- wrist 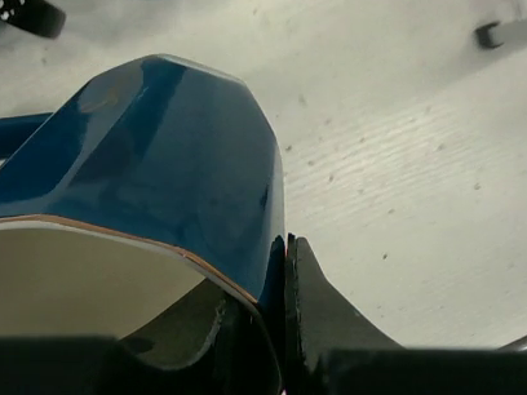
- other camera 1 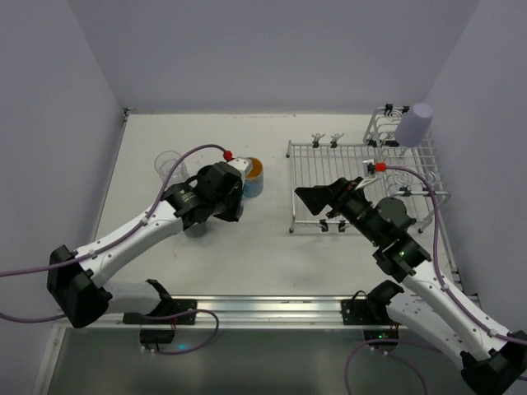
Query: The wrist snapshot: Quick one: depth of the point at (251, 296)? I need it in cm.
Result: 9.5
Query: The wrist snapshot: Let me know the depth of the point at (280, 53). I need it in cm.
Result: 29.0
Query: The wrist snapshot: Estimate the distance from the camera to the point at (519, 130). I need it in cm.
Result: 30.6
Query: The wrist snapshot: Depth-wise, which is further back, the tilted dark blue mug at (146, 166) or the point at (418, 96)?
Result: point at (418, 96)
